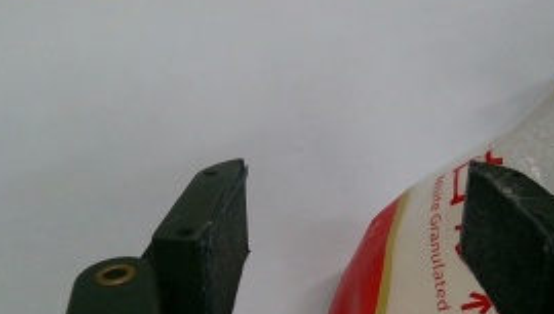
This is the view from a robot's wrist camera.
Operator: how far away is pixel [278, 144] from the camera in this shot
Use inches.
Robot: 10.6 in
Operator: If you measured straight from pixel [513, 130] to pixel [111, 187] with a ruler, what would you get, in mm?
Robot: 184 mm
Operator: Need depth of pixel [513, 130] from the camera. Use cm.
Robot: 14.5 cm
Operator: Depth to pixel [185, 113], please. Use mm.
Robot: 263 mm
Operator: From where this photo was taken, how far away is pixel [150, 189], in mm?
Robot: 233 mm
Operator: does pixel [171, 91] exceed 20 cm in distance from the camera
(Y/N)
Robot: Y
